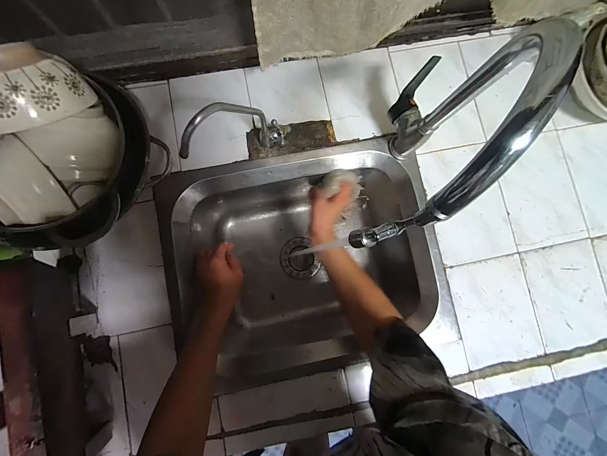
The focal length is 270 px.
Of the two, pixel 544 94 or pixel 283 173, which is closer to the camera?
pixel 544 94

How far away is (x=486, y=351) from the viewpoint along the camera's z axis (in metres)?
0.498

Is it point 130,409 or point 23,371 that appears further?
point 130,409

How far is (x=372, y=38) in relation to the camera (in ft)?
1.549

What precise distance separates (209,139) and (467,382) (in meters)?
0.659

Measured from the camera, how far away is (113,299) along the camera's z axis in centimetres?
48.0

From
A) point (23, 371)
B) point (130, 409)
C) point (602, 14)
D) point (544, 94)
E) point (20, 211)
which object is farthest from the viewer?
point (602, 14)

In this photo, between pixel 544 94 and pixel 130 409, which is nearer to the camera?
pixel 544 94

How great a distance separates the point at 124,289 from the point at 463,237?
63.1 centimetres

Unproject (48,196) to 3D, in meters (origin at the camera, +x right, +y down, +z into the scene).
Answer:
(-0.347, -0.043, 0.370)

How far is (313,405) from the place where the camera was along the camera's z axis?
0.479m

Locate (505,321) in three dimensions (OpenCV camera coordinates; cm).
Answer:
(37.5, 17.3, 50.6)

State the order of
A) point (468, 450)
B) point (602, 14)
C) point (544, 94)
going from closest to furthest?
point (544, 94)
point (468, 450)
point (602, 14)

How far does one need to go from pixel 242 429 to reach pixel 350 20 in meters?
0.696

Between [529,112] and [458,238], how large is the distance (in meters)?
0.377

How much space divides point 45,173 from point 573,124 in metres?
0.923

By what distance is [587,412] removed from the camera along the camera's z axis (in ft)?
3.893

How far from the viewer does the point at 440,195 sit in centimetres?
23.0

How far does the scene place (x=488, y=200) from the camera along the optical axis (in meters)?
0.522

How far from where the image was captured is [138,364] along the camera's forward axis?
18.60 inches

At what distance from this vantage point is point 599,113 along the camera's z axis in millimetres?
521

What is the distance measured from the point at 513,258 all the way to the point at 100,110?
74.3 cm

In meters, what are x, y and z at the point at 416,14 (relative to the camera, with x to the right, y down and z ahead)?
(0.202, -0.381, 0.485)
